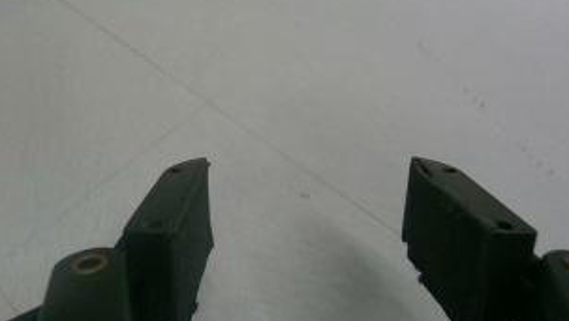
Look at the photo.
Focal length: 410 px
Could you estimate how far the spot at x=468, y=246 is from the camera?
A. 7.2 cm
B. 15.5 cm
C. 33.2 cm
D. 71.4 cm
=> A
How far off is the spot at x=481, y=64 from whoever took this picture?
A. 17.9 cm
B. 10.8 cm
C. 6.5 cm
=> A
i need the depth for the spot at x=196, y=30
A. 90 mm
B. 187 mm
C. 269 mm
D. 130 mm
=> B
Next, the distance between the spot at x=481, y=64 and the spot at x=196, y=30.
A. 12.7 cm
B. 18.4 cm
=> A
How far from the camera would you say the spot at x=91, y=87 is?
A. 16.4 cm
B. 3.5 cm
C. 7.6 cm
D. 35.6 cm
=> A
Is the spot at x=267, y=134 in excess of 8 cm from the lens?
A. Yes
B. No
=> A
